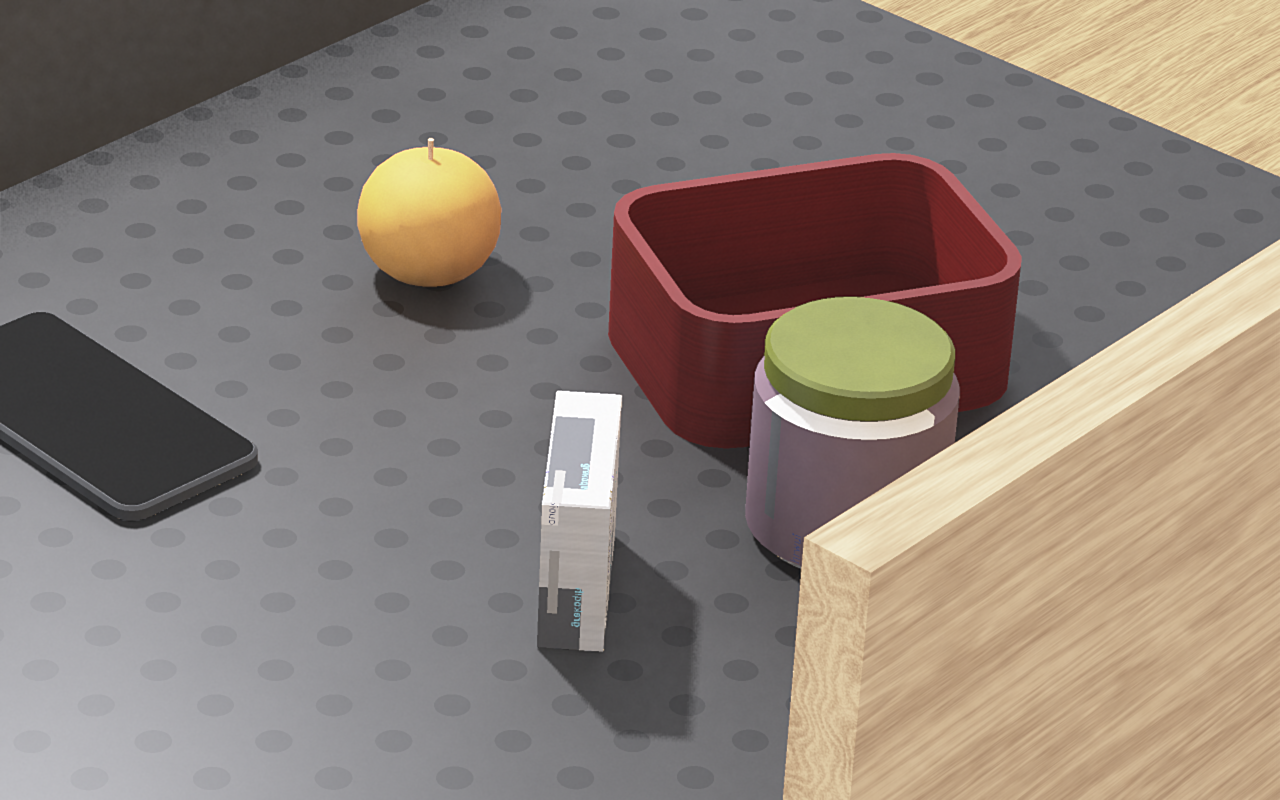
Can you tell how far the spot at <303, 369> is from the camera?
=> approx. 1.80 metres
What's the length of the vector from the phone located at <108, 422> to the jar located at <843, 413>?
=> approx. 0.34 metres
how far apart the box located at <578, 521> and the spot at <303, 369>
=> approx. 0.25 metres
